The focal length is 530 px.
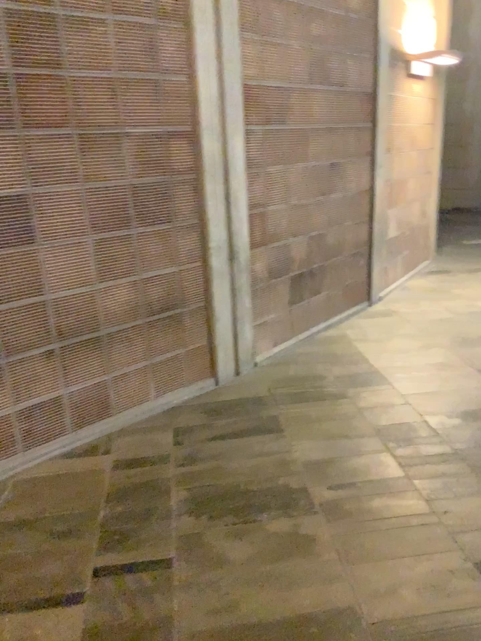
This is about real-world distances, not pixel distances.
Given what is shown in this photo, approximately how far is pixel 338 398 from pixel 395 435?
507 millimetres

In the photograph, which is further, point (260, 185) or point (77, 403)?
point (260, 185)

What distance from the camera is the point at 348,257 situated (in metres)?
4.43

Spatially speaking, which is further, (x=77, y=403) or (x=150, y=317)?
(x=150, y=317)

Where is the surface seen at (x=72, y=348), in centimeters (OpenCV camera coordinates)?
(-85, 18, 272)

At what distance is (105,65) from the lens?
99.3 inches

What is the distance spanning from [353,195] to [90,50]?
247 cm

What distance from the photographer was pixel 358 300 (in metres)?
4.73

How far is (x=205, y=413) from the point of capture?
3.08 meters

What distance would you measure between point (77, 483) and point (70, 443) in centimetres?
35

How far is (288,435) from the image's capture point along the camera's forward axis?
9.20ft

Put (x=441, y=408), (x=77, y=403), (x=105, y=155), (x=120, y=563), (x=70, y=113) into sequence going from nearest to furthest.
(x=120, y=563) < (x=70, y=113) < (x=105, y=155) < (x=77, y=403) < (x=441, y=408)

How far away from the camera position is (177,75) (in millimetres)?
2807

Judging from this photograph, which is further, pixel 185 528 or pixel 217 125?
pixel 217 125

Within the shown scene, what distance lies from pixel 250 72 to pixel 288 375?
6.20 feet

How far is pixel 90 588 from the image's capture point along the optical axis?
188cm

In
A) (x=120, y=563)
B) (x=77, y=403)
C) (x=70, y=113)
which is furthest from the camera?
(x=77, y=403)

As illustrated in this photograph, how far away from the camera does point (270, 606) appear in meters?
1.77

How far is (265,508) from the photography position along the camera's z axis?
2250 mm

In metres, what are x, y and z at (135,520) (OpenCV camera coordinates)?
(-0.43, 0.86, 2.21)

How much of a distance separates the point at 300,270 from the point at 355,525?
213 cm

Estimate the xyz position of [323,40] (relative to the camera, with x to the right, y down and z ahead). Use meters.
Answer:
(0.57, -1.86, 3.63)

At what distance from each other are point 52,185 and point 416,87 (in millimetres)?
3866
